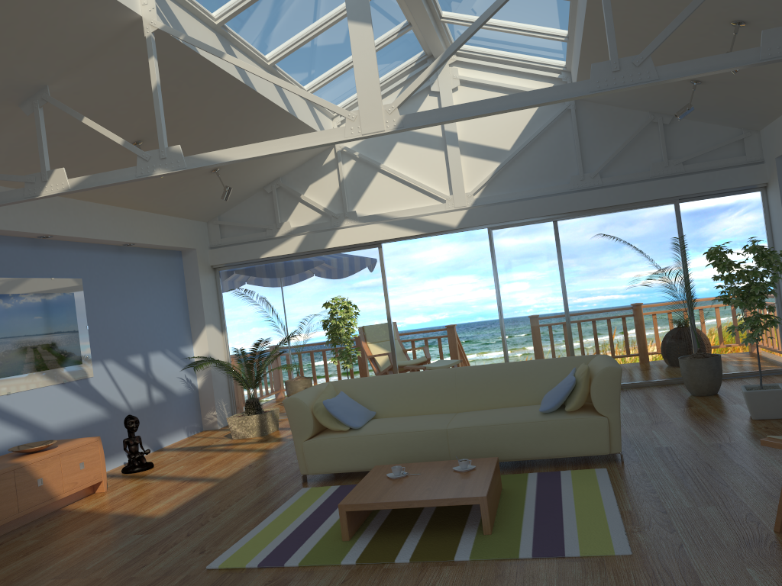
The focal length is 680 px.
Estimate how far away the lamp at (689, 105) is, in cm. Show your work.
Edge pixels: (698, 80), (679, 120)
Physical span: about 40.4 cm
Apparent span = sqrt((698 - 679)^2 + (120 - 80)^2) = 44 px
Distance = focal length * physical span / apparent span = 680 * 40.4 / 44 = 624.4 cm
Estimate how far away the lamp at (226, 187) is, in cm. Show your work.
Edge pixels: (216, 168), (228, 200)
Physical span: about 36.5 cm
Apparent span = sqrt((228 - 216)^2 + (200 - 168)^2) = 34 px
Distance = focal length * physical span / apparent span = 680 * 36.5 / 34 = 730.0 cm
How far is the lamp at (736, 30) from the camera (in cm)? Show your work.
Edge pixels: (740, 20), (732, 73)
Physical span: about 37.3 cm
Apparent span = sqrt((740 - 732)^2 + (73 - 20)^2) = 54 px
Distance = focal length * physical span / apparent span = 680 * 37.3 / 54 = 469.7 cm
